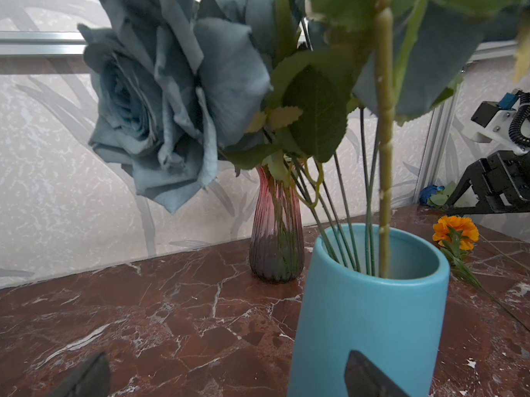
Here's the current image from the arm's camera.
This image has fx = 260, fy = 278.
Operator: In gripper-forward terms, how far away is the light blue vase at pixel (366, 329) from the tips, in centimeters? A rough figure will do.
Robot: Roughly 3 centimeters.
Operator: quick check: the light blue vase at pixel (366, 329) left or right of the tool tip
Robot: Right.
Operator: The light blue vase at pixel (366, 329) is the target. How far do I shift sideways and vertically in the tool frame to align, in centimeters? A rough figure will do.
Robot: Right 7 centimeters / down 2 centimeters.
